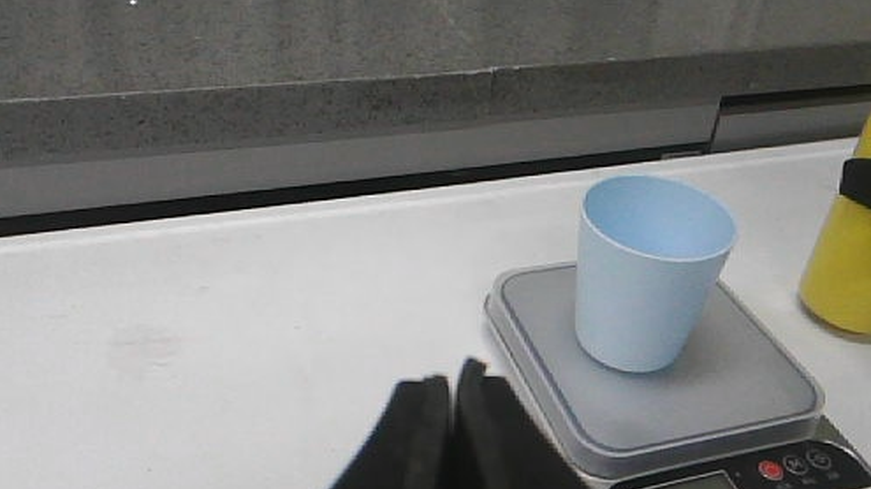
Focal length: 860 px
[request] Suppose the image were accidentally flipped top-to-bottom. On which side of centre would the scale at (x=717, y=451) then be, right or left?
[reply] right
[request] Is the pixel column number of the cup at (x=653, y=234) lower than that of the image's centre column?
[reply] no
